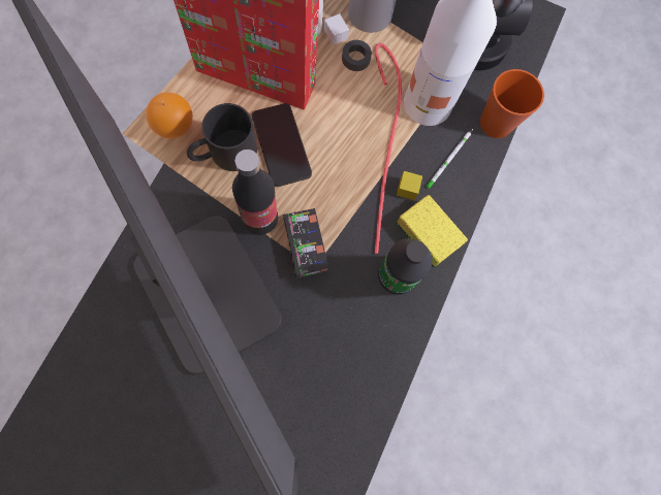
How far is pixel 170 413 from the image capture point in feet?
2.696

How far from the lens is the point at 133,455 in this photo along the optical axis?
0.803 m

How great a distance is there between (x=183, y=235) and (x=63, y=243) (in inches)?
39.56

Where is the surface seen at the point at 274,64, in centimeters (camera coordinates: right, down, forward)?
(-8.9, -29.0, 86.2)

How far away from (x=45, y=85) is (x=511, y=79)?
1587 mm

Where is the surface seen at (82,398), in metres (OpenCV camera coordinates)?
(-0.374, 0.228, 0.820)

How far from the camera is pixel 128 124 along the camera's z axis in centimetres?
181.3

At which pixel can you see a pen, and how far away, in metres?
(448, 159), 0.948 metres

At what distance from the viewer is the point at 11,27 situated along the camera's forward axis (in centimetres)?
188.5

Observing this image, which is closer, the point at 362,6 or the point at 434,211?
the point at 434,211

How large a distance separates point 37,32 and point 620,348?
1.765 meters

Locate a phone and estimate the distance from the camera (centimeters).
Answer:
(281, 144), 93.7 centimeters

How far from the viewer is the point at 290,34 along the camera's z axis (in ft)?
2.541

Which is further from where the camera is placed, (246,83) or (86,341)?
(246,83)

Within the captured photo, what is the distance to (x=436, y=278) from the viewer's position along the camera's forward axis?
898 millimetres

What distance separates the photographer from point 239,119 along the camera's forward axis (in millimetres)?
903

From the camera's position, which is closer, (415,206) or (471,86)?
(415,206)

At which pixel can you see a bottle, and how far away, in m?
[254,194], 0.746 m

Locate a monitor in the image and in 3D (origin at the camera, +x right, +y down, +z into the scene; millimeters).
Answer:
[209,260], at (-195, 21, 876)

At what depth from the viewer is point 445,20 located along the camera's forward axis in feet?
2.424

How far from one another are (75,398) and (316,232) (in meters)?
0.444
